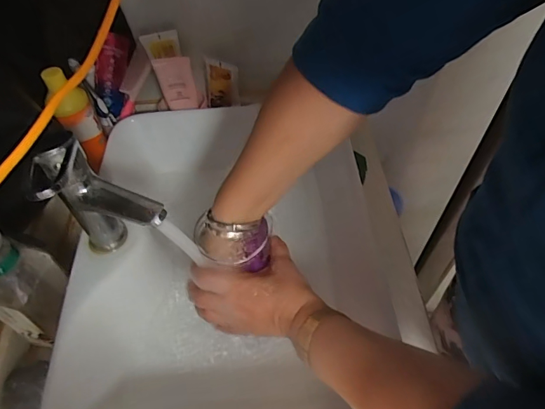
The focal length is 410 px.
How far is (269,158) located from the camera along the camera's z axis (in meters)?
0.362

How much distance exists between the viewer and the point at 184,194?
0.614 metres

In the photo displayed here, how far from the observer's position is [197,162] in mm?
628

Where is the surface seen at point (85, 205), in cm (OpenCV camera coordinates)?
(-18.4, 0.1, 39.9)

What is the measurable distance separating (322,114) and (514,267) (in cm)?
17.8

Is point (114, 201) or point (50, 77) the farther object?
point (50, 77)

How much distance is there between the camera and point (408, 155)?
3.042 feet

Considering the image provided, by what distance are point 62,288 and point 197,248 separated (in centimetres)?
17.1

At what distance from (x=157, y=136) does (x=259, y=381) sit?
363 millimetres

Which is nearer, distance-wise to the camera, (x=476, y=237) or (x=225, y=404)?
(x=476, y=237)

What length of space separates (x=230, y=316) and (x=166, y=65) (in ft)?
1.230

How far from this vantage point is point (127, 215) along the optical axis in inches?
15.34

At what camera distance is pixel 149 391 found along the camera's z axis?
45.4 centimetres

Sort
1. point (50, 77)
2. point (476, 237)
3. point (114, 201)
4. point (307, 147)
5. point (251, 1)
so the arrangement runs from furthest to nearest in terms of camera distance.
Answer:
point (251, 1)
point (50, 77)
point (114, 201)
point (307, 147)
point (476, 237)

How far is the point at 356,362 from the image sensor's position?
0.310 m

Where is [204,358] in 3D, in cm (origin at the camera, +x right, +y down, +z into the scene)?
(-8.1, 18.5, 48.7)

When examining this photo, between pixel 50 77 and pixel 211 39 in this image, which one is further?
pixel 211 39

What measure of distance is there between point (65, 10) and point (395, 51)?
48.1 cm

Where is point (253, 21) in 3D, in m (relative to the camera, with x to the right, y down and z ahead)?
(-0.032, -0.305, 0.677)

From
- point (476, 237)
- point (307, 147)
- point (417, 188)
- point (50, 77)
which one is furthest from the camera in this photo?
point (417, 188)

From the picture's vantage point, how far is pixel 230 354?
48.6 cm

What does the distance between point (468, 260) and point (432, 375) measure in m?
0.099

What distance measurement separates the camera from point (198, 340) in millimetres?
503
